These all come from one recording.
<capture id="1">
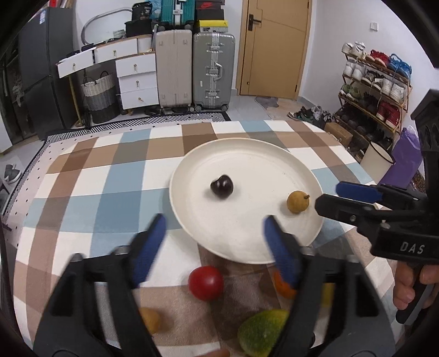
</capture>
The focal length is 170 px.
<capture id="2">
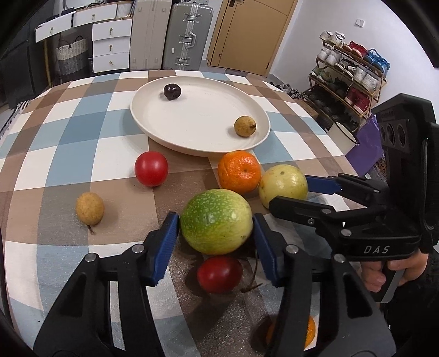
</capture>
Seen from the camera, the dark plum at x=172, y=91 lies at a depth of 234mm.
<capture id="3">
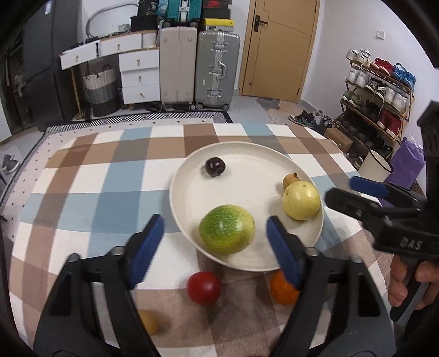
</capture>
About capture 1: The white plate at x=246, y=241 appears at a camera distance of 167mm.
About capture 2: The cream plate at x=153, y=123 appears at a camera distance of 201mm.
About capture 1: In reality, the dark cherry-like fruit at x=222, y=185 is 25mm wide.
